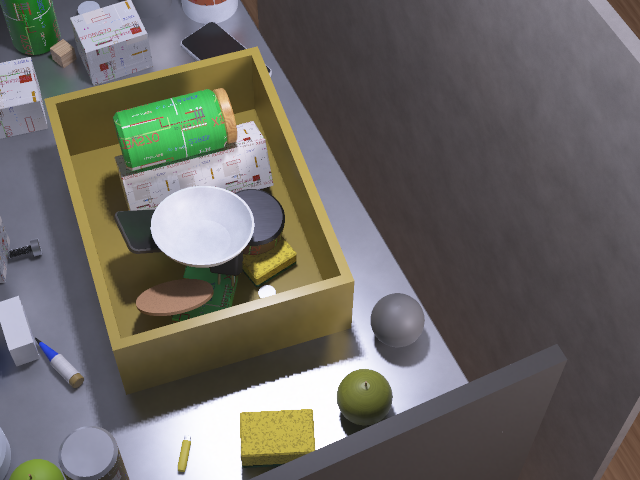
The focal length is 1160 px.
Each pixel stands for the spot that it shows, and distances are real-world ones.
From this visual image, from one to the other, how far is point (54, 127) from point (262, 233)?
0.310 m

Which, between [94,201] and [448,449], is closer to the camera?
[448,449]

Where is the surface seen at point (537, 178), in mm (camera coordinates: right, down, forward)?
(313, -89, 1669)

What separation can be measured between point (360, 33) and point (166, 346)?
0.941 m

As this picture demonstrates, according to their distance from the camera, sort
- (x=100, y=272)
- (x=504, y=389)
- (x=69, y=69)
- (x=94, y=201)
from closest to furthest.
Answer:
1. (x=504, y=389)
2. (x=100, y=272)
3. (x=94, y=201)
4. (x=69, y=69)

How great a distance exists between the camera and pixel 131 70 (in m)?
1.734

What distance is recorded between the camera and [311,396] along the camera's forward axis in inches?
57.33

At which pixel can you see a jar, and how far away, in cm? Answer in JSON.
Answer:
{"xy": [175, 128], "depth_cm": 148.9}

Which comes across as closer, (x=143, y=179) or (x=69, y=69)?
(x=143, y=179)

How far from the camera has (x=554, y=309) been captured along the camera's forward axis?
1781 mm

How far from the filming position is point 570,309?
1.727m

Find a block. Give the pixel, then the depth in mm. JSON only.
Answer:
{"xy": [17, 331], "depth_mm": 1452}

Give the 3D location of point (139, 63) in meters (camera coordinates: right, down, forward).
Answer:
(-0.269, -0.263, 1.730)

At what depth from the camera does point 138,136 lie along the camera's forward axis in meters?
1.480

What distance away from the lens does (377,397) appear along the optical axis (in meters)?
1.392

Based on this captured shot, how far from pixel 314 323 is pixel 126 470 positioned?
0.959ft

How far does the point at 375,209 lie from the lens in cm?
244.7

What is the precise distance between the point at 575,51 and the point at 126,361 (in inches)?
26.32

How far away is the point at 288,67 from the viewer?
266.9 centimetres
